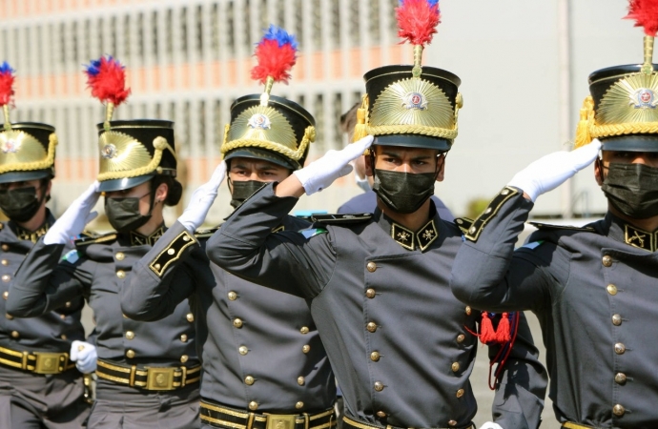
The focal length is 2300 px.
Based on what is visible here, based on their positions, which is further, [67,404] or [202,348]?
[67,404]

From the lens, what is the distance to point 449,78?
9.61 m

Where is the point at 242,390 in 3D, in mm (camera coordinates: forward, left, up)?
(11031, 415, -846)

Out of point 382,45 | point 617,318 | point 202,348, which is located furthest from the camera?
point 382,45

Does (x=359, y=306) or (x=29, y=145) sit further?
(x=29, y=145)

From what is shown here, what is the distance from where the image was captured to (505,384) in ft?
31.9

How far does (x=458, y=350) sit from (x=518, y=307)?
0.69m

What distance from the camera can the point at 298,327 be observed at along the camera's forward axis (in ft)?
36.6

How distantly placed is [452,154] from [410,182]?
202 feet

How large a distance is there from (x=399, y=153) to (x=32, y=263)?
5108mm

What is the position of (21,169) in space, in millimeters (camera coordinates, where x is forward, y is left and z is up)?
(15797, 2117, 312)

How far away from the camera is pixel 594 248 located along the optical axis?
28.8 ft

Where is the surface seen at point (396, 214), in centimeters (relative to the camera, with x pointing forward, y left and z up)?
(945, -28, 0)

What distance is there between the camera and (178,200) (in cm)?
1395

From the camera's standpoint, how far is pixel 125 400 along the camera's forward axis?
42.6 ft

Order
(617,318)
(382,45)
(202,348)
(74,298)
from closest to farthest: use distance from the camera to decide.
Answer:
(617,318)
(202,348)
(74,298)
(382,45)

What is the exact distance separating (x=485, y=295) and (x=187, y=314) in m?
4.91

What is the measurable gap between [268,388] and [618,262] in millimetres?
2737

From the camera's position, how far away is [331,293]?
9.39 m

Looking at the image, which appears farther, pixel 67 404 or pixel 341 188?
pixel 341 188

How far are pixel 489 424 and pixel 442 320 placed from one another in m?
0.46

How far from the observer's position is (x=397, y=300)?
9.26 m

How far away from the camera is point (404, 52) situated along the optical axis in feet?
241
